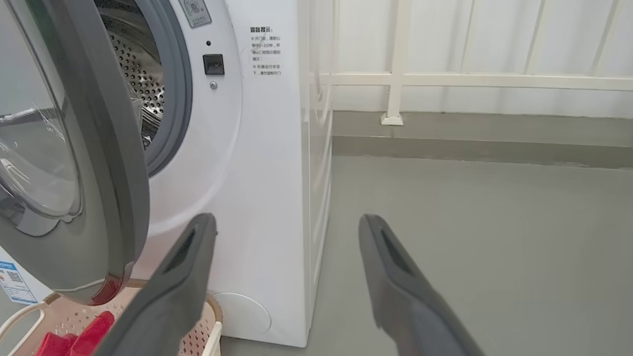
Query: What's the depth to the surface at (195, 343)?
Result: That's 513mm.
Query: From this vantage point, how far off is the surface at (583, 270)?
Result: Its depth is about 716mm.
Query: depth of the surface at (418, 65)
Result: 1178mm or so.
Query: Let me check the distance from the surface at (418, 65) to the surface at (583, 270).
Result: I'd say 722mm.
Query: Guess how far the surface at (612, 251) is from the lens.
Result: The depth is 757mm.
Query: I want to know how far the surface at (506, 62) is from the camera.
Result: About 1153mm from the camera.
